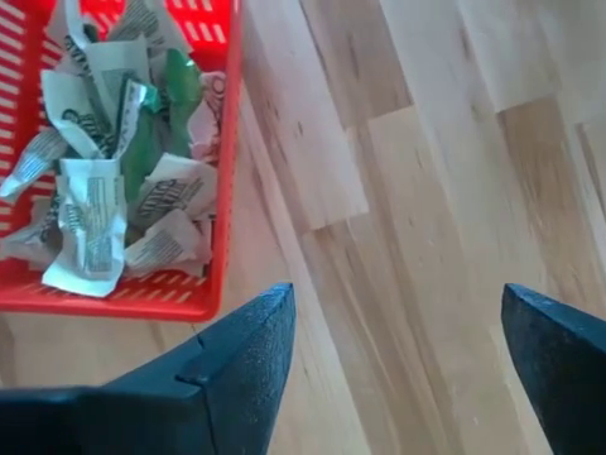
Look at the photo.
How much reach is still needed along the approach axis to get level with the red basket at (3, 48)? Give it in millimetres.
106 mm
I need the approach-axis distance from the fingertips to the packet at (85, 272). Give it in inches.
2.7 in
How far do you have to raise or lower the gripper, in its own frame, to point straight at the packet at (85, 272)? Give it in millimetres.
Down: 26 mm
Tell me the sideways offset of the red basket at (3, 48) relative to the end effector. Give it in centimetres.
Left: 17.4 cm
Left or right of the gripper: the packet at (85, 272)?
Left
